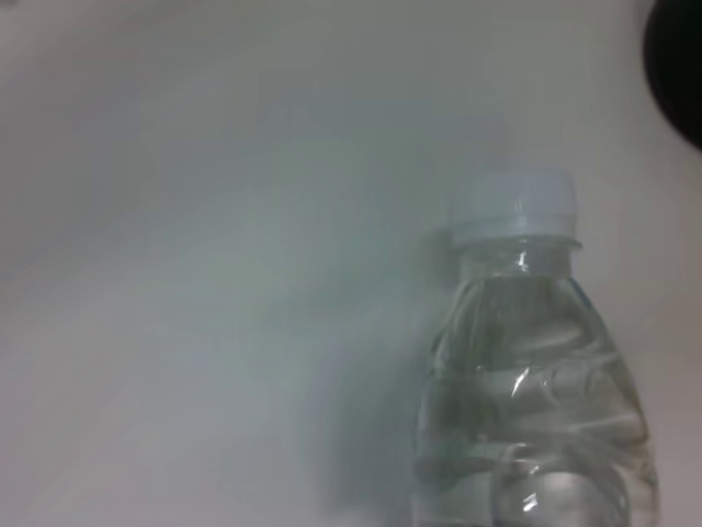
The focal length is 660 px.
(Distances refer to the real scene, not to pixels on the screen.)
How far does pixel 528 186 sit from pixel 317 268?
0.242 ft

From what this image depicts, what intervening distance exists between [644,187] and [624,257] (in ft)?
0.08

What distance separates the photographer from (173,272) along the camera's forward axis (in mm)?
219

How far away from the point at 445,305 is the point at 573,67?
91mm

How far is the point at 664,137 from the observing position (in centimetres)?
22.0

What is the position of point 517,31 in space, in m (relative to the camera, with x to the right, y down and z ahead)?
(0.054, -0.079, 0.227)

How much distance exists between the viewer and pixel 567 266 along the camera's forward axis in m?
0.21

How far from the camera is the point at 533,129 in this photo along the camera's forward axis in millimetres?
222

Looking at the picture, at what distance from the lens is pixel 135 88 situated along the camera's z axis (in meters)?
0.23

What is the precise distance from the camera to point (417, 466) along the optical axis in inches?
8.09

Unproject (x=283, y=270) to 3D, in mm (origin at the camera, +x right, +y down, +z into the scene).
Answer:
(-25, 2, 217)

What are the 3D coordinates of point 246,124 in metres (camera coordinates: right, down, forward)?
(-0.038, -0.048, 0.225)

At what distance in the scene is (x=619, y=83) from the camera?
22.3 centimetres

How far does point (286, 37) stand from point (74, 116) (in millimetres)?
77

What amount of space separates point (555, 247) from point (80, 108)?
165mm

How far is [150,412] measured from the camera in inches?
8.34

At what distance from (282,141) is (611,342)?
12.5 cm

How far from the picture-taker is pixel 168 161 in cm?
22.4
